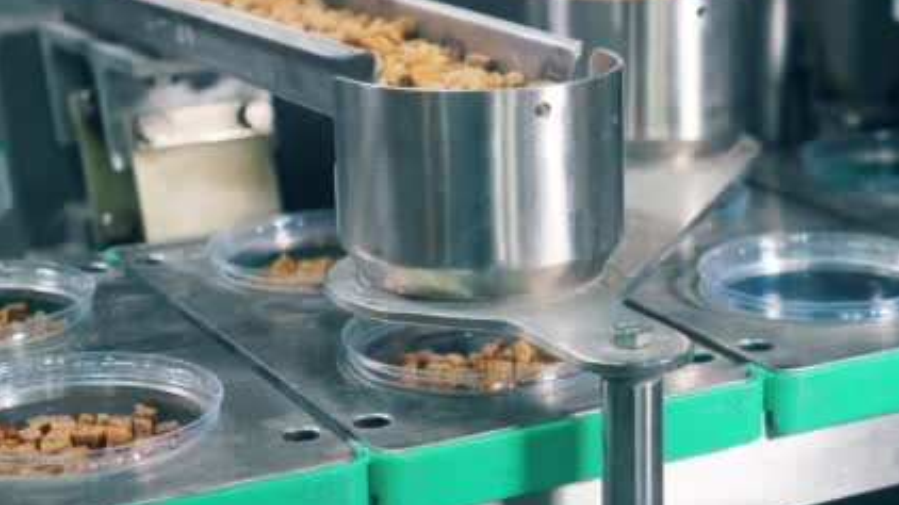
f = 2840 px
Input: Can u tell how long the green plastic holder at pixel column 552, row 454 is
Reply in plain English.
Output: 0.16 m.
Input: What's the range from the camera to the clear plastic container at pixel column 823, row 275? Reply in plain English.
Output: That's 1.37 m.
Input: Report the depth value at the green plastic holder at pixel column 552, row 454. Reply in plain English.
Output: It's about 1.16 m away.
